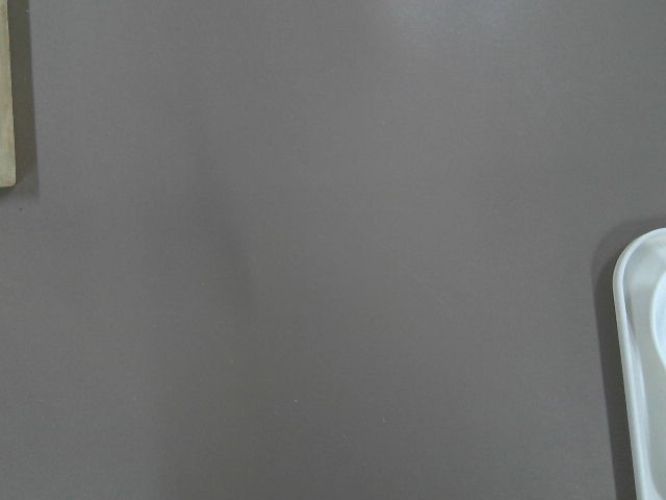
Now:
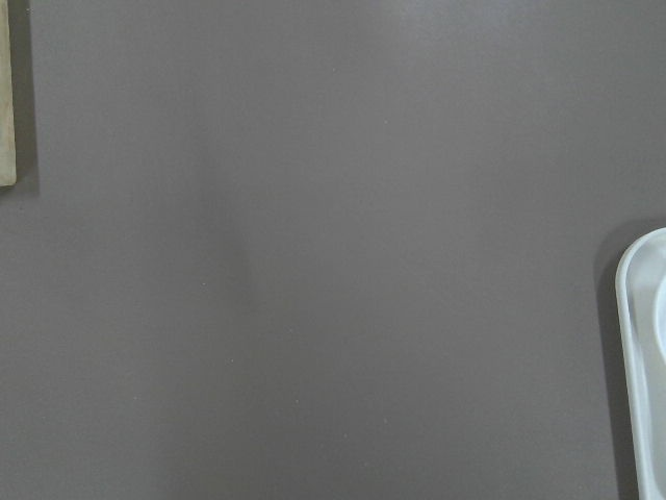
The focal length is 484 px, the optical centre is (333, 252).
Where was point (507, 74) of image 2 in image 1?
[505, 75]
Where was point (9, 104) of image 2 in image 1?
[9, 105]
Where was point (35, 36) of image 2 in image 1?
[35, 38]
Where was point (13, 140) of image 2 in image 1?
[12, 141]
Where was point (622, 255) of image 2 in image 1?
[620, 255]
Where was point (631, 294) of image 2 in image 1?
[628, 294]
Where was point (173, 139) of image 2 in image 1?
[172, 140]
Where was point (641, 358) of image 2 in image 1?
[638, 358]
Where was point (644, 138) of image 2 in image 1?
[642, 138]
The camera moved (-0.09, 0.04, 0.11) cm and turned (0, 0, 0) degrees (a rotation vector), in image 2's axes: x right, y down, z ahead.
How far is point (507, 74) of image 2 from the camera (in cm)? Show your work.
Match in image 1: (505, 75)
Lens distortion: small
Without the rotation = (505, 75) rotated by (0, 0, 0) degrees = (505, 75)
Parallax in x = 505 - 507 = -2 px, too small to triangulate
Depth ≈ 30.6 cm
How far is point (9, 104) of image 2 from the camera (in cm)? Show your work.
Match in image 1: (9, 105)
Lens distortion: small
Without the rotation = (9, 105) rotated by (0, 0, 0) degrees = (9, 105)
Parallax in y = 105 - 104 = 1 px, too small to triangulate
Depth ≈ 29.2 cm
